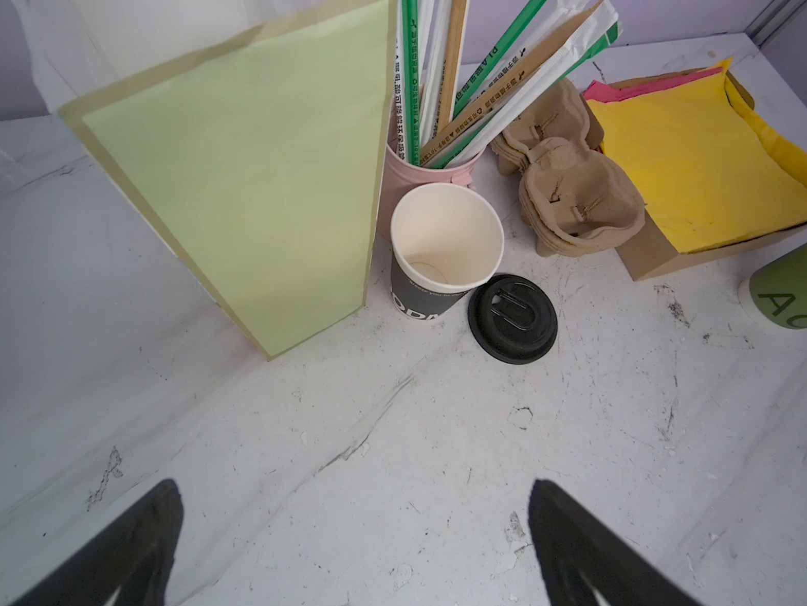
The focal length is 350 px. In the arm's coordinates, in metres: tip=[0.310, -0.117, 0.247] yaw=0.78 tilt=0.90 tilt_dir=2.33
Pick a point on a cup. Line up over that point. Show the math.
Cup: pixel (448, 238)
Where the gripper would land: (349, 484)
Offset right in the image ~ 0.088 m
Offset up in the image ~ 0.186 m
Image right, in the arm's axes = (cos(yaw), sin(yaw)) = (cos(0.78), sin(0.78)) = (0.711, 0.703)
Image up, in the arm's axes = (-sin(yaw), cos(yaw)) = (-0.703, 0.711)
Move = offset right * image right + offset up * image up = 0.088 * (0.711, 0.703) + 0.186 * (-0.703, 0.711) = (-0.068, 0.194) m
New position = tip + move = (0.310, -0.117) + (-0.068, 0.194) = (0.242, 0.077) m
Length of the move = sqrt((-0.068)**2 + 0.194**2) = 0.206 m
Lined up before the move (within 0.02 m)? 0.206 >= 0.02, so no
